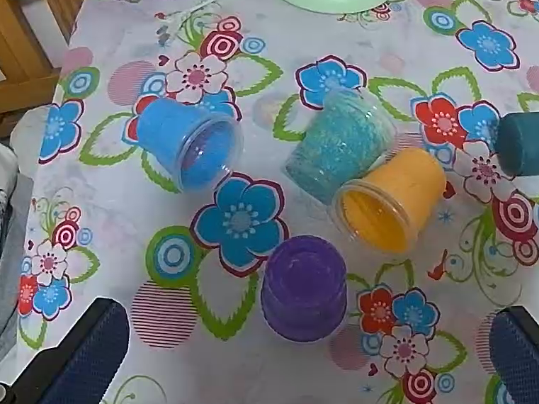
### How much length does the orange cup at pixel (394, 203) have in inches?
3.6in.

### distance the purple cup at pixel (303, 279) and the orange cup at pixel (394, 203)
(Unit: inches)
3.5in.

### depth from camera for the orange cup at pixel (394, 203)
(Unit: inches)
12.2in.

